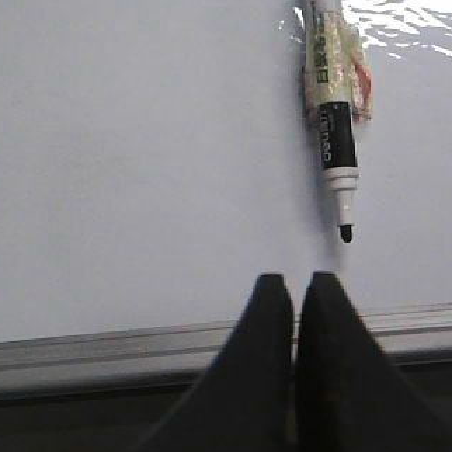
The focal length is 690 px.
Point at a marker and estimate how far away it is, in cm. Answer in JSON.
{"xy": [327, 63], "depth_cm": 28.8}
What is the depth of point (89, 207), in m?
0.29
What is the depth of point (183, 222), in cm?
29.3
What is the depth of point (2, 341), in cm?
27.6
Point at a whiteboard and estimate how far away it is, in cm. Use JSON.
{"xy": [80, 148], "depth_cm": 30.2}
